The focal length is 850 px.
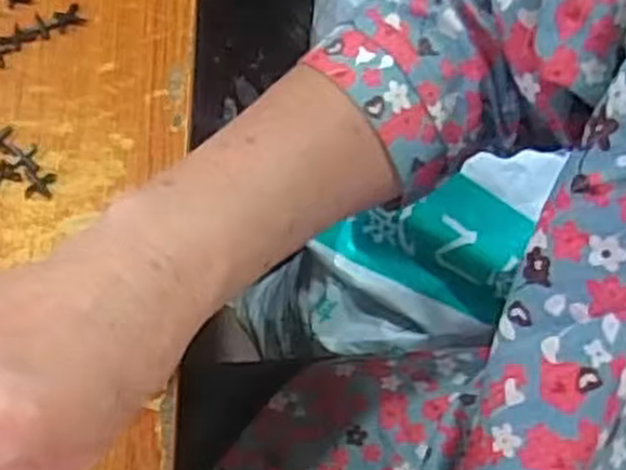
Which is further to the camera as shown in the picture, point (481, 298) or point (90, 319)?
point (481, 298)

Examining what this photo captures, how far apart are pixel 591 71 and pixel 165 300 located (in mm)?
167

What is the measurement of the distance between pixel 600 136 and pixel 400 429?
235mm

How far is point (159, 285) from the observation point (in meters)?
0.290

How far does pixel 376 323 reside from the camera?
2.391 feet

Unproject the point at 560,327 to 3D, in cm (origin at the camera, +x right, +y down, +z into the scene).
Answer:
(8.7, 3.4, 31.5)

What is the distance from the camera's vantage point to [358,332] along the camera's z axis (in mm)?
733

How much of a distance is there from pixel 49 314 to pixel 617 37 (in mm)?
214

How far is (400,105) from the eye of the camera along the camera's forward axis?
1.163 feet

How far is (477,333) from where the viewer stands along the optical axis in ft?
2.271

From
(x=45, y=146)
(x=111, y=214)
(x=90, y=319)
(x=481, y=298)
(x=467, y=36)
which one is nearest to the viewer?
(x=90, y=319)

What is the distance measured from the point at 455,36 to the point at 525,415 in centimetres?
15.3

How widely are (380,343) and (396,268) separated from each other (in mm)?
75

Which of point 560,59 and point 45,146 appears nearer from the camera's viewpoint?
point 560,59

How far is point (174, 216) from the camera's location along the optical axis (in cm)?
30.2

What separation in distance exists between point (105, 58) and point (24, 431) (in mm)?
302

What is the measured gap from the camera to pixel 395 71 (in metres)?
0.355

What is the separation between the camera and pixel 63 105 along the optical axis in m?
0.474

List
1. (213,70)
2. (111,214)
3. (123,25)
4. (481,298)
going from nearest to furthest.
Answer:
(111,214) < (123,25) < (481,298) < (213,70)

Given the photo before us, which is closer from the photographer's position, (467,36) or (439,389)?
(467,36)

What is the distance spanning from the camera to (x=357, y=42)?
0.361m

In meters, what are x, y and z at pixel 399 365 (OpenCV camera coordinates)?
(0.051, 0.078, 0.508)

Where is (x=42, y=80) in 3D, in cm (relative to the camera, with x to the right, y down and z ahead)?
(-15.6, -8.9, 48.1)
